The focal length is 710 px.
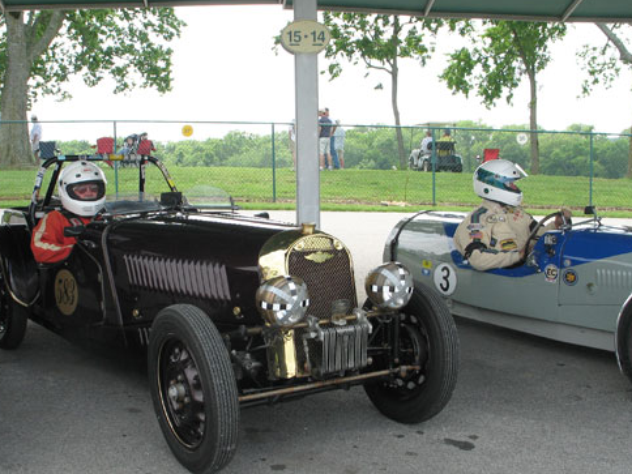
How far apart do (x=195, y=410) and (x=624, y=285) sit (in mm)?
3026

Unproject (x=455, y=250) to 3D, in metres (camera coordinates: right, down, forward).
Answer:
(1.13, 0.11, 5.86)

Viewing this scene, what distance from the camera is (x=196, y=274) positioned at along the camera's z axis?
386 centimetres

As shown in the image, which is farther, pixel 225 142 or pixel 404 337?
pixel 225 142

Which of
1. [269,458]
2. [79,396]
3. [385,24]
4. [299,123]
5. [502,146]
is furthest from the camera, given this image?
[385,24]

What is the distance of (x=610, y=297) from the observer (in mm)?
4817

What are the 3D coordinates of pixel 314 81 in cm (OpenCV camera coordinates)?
(-2, -145, 670)

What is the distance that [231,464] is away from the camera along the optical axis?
11.0 ft

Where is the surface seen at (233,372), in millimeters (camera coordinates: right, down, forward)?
(-357, 585, 3057)

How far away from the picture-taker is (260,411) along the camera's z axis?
4063mm

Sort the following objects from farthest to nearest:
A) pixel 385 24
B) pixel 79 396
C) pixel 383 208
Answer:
1. pixel 385 24
2. pixel 383 208
3. pixel 79 396

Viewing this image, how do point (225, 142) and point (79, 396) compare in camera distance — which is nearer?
point (79, 396)

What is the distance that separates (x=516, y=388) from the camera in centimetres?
455

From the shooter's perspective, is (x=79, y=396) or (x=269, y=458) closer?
(x=269, y=458)

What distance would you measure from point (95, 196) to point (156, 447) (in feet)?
6.76

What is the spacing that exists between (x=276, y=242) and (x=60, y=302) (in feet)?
6.43

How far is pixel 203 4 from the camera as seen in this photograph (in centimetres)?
793

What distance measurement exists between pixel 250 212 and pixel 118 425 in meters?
10.7

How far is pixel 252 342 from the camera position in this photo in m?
3.59

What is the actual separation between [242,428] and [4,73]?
83.3 ft

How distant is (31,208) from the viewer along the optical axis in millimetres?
5307

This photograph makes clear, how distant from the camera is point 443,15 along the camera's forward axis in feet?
27.5

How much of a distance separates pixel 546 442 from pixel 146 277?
92.2 inches
